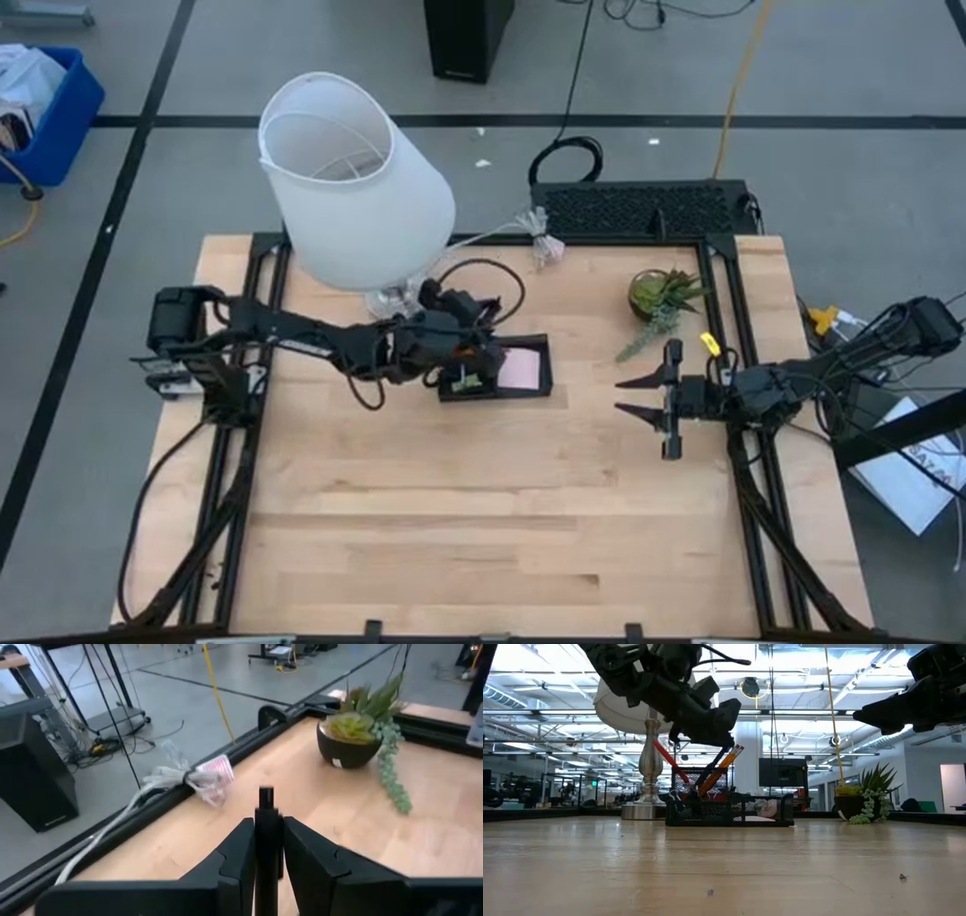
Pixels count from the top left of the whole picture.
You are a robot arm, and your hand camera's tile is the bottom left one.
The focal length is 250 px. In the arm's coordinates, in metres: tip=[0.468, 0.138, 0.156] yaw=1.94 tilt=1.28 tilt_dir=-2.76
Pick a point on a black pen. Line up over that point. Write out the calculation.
Black pen: at (266, 842)
Going straight down, the gripper lands at: (265, 825)
Gap right in the picture ≈ -0.001 m
Gap up in the picture ≈ -0.009 m
Picture right, in the arm's axes = (cos(yaw), sin(yaw)) = (cos(1.94), sin(1.94)) = (-0.361, 0.933)
Picture up, in the arm's axes = (-sin(yaw), cos(yaw)) = (-0.933, -0.361)
Move = gap right × picture right + gap up × picture up = -0.001 × (-0.361, 0.933) + (-0.009) × (-0.933, -0.361) = (0.009, 0.002) m
New position = tip + move = (0.468, 0.138) + (0.009, 0.002) = (0.477, 0.140) m
Length of the move = √(0.009² + 0.002²) = 0.009 m
Lined up before the move (within 0.02 m)? 0.009 < 0.02, so yes
